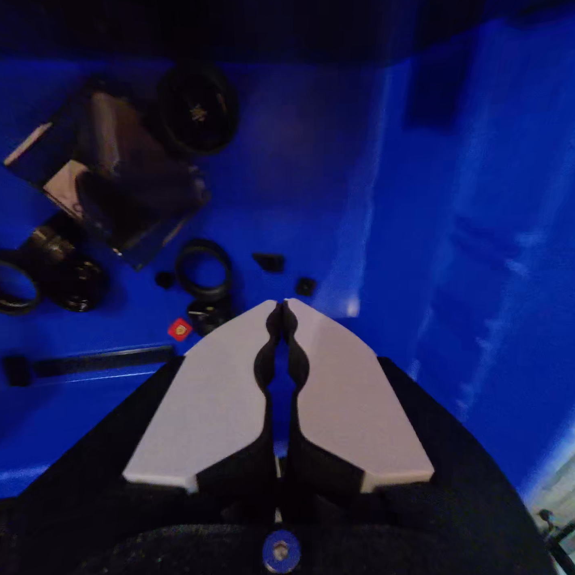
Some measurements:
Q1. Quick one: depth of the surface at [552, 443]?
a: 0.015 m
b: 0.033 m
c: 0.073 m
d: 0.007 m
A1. c

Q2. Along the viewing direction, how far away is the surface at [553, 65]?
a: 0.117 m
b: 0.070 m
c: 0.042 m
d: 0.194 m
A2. b

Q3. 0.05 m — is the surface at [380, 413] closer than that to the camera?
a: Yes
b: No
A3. b

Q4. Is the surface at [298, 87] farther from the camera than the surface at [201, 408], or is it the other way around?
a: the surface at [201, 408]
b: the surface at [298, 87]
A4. b

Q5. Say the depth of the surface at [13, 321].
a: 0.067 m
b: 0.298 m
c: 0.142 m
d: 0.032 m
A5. c

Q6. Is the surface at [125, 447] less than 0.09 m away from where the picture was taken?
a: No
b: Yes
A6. b

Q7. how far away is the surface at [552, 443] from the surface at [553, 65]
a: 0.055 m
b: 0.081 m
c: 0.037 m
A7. b

